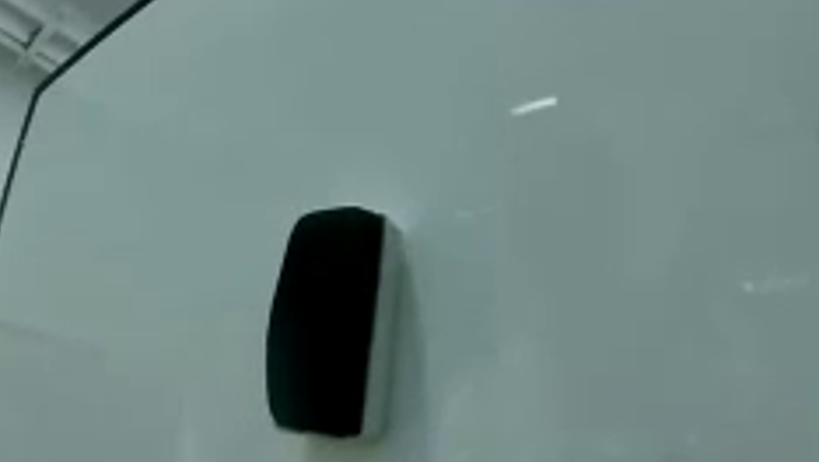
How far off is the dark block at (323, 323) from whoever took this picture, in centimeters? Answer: 24.6 cm.
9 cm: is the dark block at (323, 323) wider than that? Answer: No.
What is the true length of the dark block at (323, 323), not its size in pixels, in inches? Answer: 4.3 in.
